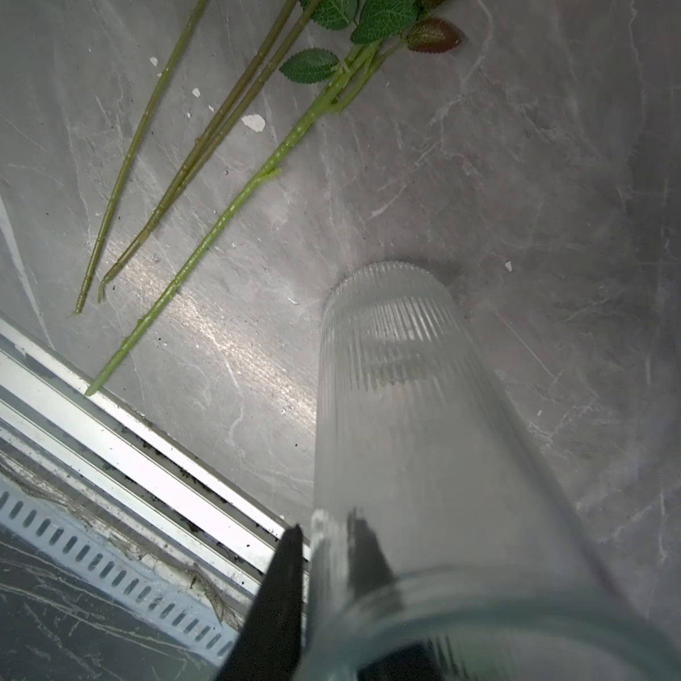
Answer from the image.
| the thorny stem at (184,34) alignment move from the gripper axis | left 8 cm and up 13 cm |
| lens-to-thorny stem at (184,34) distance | 21 cm |
